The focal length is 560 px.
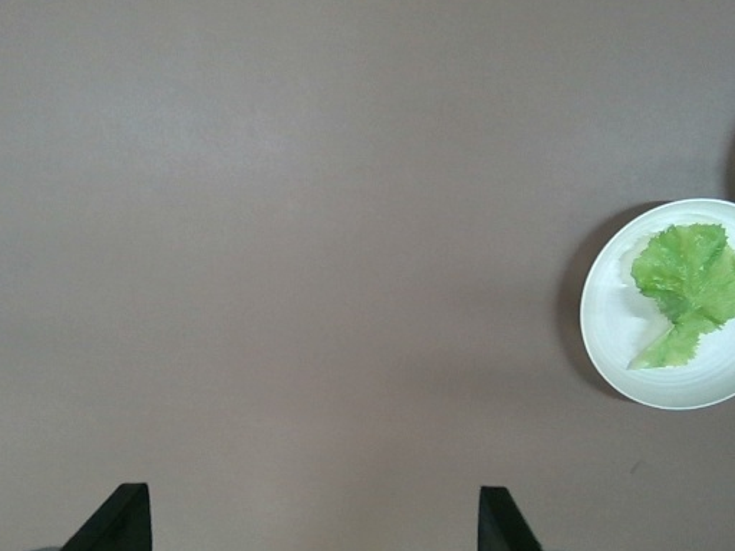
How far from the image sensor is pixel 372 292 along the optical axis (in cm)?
61.8

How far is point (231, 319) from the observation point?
2.047 ft

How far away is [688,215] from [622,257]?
76 mm

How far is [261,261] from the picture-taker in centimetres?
61.5

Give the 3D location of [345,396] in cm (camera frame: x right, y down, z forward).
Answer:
(-2.6, 14.0, 63.5)

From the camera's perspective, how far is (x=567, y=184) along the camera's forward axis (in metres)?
0.601

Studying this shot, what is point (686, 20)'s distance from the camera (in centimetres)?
57.9

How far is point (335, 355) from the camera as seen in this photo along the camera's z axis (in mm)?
628

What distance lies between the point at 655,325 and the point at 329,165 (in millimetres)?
395

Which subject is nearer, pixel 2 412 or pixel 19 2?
pixel 19 2

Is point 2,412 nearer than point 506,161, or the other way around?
point 506,161

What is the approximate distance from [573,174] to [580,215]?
0.045m

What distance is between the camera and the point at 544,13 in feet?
1.900

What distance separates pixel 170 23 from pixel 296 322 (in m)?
0.340

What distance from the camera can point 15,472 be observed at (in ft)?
2.138

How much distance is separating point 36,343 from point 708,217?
2.469 feet

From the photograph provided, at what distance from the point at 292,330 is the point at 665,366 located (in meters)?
0.415

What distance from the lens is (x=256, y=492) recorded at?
2.140 feet

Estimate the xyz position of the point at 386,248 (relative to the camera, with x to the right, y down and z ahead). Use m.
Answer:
(0.021, -0.028, 0.611)

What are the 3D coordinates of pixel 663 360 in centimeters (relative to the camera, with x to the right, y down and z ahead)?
(32.5, 9.4, 61.4)
